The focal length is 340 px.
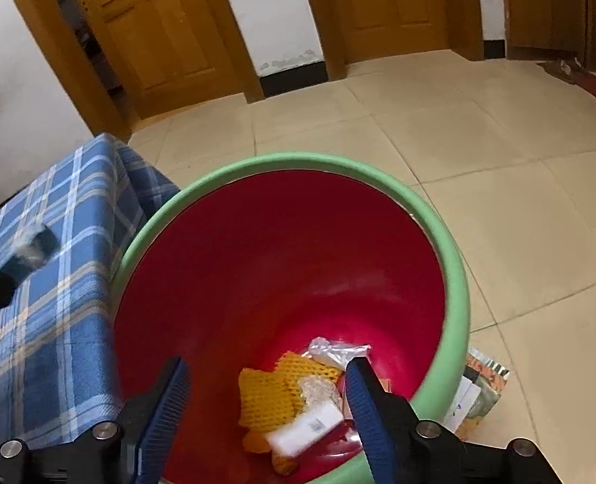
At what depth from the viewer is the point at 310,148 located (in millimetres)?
1264

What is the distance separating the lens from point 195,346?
0.308 meters

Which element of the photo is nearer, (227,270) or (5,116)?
(227,270)

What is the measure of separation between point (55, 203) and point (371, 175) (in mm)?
312

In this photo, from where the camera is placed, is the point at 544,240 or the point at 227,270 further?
the point at 544,240

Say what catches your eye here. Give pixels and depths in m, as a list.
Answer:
- white medicine box (306, 430): 0.302 m

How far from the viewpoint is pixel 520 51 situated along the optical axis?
157.4cm

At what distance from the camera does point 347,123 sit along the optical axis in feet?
4.372

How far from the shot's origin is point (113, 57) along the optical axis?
1676mm

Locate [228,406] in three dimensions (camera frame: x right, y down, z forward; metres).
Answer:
(-0.073, 0.175, 0.328)

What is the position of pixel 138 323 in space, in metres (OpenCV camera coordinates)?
(-0.126, 0.063, 0.243)

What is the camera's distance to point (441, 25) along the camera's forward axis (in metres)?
1.682

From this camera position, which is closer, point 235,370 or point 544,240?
point 235,370

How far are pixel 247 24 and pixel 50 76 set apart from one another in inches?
42.61

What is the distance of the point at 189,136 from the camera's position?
1.616 meters

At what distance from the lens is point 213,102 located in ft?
6.098

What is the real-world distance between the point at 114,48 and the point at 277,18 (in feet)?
3.438

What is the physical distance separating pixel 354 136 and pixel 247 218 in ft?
3.549
